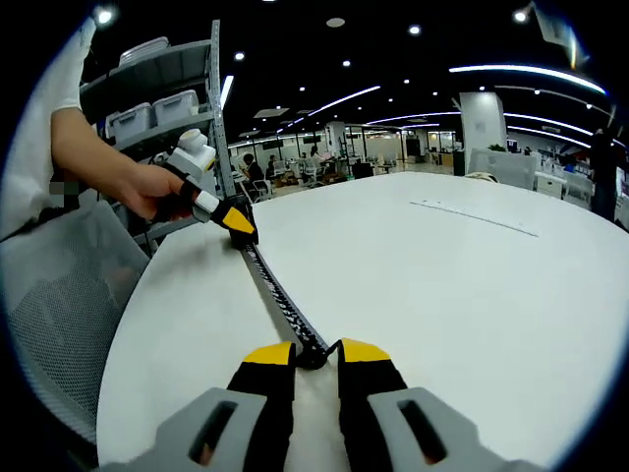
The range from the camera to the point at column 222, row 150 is 37in.
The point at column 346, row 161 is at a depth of 191in.
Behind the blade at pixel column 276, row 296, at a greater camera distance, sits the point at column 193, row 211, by 4in.
